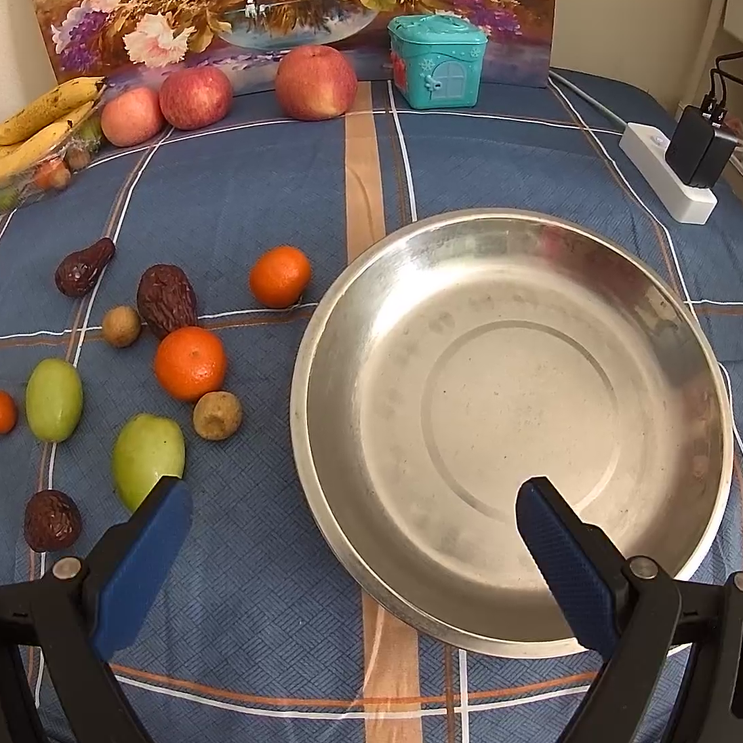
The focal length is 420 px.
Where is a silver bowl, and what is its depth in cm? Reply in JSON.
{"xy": [487, 350], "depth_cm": 21.9}
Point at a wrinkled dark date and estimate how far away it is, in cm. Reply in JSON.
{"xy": [76, 274], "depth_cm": 24.6}
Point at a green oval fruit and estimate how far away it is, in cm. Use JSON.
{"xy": [53, 390], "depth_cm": 19.6}
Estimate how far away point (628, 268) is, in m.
0.204
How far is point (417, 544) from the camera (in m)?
0.175
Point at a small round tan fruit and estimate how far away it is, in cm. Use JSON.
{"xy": [219, 412], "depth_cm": 19.4}
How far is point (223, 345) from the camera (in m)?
0.234
